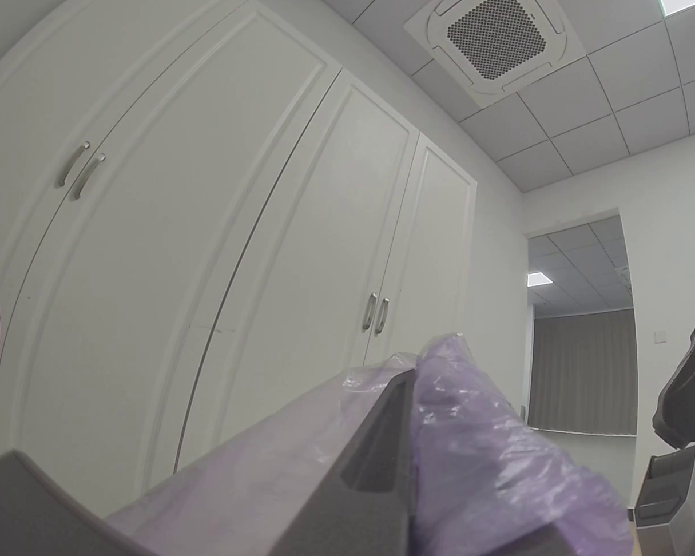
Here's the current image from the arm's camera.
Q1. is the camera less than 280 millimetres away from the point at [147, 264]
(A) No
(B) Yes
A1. (A) No

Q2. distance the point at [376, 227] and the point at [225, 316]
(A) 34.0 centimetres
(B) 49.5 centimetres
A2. (B) 49.5 centimetres

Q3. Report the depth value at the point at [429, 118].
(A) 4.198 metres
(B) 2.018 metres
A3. (B) 2.018 metres

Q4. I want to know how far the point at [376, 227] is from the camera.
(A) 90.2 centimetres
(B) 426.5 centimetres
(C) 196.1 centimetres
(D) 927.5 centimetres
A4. (A) 90.2 centimetres

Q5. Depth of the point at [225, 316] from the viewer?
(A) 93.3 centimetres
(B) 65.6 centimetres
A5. (B) 65.6 centimetres

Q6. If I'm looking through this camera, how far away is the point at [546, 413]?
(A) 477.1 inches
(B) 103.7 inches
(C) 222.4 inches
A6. (C) 222.4 inches

